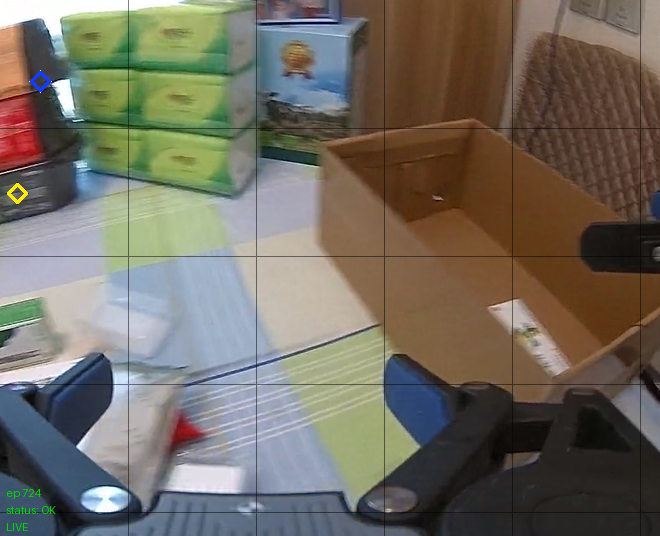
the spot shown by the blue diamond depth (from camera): 18.8 inches
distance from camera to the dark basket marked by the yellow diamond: 21.1 inches
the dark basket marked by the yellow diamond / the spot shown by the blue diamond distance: 6.0 inches
